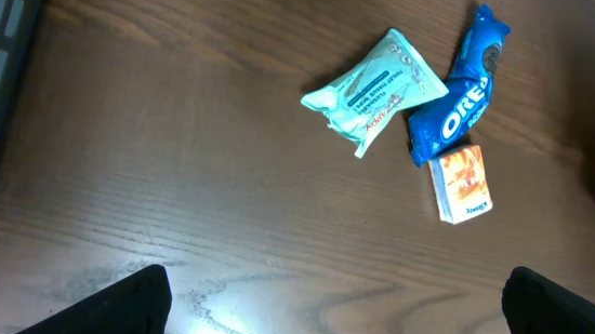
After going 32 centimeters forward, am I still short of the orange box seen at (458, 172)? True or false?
False
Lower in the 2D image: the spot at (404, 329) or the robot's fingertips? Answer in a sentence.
In the 2D image, the spot at (404, 329) appears lower than the robot's fingertips.
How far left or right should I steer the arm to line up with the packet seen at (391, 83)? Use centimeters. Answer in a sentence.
Measured sideways from the fingers, the position of the packet seen at (391, 83) is 5 centimeters to the right.
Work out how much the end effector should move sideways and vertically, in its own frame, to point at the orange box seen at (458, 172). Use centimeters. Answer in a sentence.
Aligning the claw with the orange box seen at (458, 172) in the gripper frame takes 13 centimeters to the right and 10 centimeters down.
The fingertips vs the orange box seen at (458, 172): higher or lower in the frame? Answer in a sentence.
In the frame, the fingertips appear lower than the orange box seen at (458, 172).
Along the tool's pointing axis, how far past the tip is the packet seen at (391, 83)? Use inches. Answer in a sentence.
Along where the gripper points, the separation between its tips and the packet seen at (391, 83) is 10 inches.
